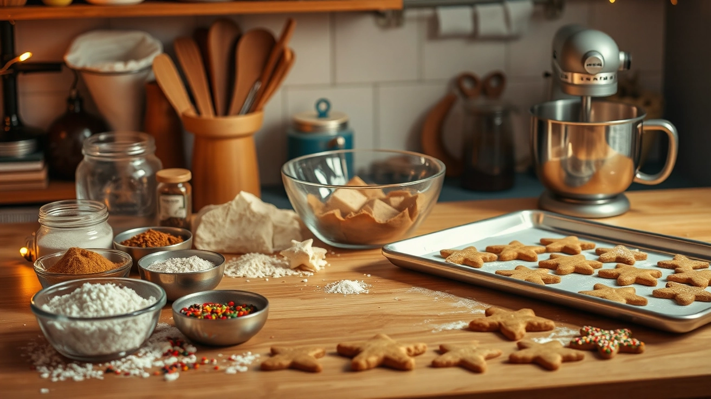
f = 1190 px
Which is further into the scene, the wooden utensil holder or the small metal bowl at x=65, y=277? Format: JSON
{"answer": "wooden utensil holder"}
Let's figure out how wide the wooden utensil holder is. Report lengths in feet. Format: JSON
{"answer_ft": 0.5}
How wide is the empty glass jar at x=121, y=177, so I know how far to open the claw? Report lengths in feet. Format: JSON
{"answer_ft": 0.4}
